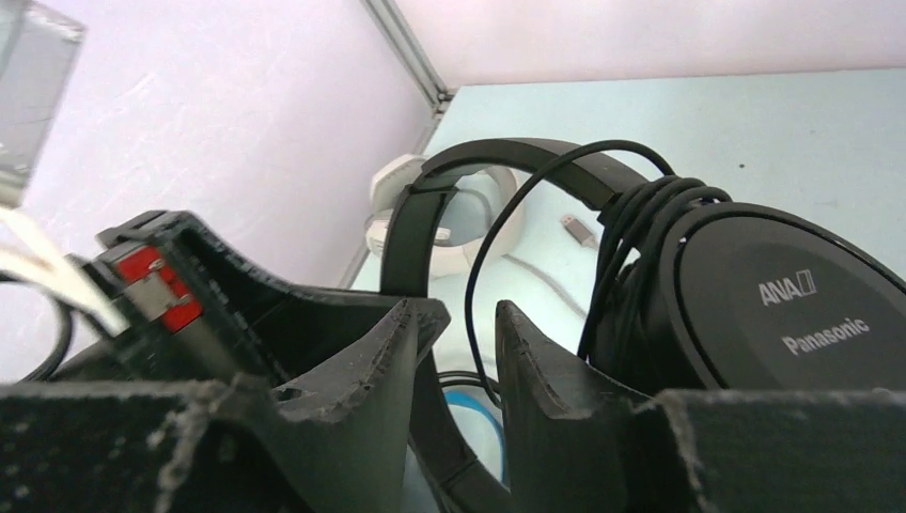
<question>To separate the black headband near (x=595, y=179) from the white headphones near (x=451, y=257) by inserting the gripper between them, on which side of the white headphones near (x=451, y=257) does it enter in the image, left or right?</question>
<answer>Right.</answer>
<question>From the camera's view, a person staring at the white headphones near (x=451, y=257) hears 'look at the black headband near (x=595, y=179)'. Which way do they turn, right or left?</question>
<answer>Right.</answer>
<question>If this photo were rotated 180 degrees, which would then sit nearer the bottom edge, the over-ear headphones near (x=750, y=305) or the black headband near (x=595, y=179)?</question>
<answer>The black headband.</answer>
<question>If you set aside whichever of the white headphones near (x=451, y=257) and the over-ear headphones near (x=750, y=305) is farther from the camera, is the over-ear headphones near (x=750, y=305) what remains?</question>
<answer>Yes.</answer>
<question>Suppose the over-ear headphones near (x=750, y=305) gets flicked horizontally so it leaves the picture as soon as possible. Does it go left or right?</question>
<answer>Right.</answer>
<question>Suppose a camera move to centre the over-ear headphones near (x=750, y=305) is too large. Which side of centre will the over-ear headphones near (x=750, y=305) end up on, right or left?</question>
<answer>Left.</answer>
